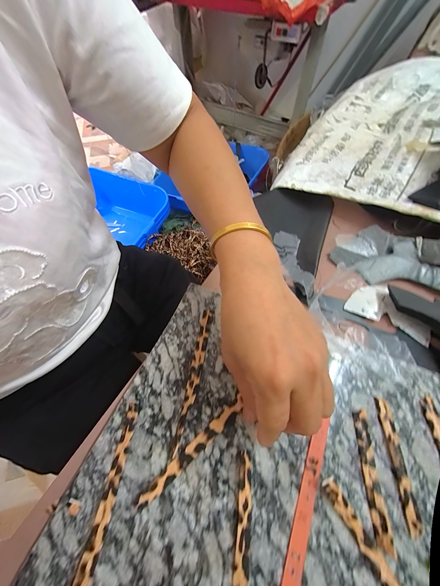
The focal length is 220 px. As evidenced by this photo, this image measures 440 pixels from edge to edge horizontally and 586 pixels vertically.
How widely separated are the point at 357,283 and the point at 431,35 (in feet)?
2.356

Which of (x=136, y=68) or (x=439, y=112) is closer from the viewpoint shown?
(x=136, y=68)

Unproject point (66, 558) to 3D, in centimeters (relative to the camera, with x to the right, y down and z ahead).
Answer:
(-11.0, 19.0, 15.4)

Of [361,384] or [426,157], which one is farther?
[426,157]

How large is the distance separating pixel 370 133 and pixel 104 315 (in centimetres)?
55.4

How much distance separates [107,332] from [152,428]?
18.2 centimetres

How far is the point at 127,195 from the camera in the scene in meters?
1.149

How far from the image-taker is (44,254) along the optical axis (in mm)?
165

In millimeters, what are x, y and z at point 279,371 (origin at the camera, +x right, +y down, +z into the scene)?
(34, 45, 122)

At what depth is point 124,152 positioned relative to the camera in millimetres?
1555

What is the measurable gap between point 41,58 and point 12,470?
43.84 inches

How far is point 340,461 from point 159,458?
0.494ft

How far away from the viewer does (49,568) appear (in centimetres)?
15.2

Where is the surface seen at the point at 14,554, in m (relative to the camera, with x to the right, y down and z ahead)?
(-0.156, 0.198, 0.163)

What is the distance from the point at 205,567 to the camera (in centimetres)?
15.1

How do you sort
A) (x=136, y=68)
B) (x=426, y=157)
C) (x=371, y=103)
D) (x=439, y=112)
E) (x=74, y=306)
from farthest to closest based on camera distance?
(x=371, y=103)
(x=439, y=112)
(x=426, y=157)
(x=74, y=306)
(x=136, y=68)

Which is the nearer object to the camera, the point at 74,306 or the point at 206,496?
the point at 206,496

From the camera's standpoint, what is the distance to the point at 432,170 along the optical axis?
29.9 cm

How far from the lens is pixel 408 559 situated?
152 mm

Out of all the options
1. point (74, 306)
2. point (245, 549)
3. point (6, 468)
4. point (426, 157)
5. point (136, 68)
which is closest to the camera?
point (245, 549)

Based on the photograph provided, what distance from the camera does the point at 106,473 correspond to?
176mm

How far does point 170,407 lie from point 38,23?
292mm

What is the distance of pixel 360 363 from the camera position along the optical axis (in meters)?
0.213
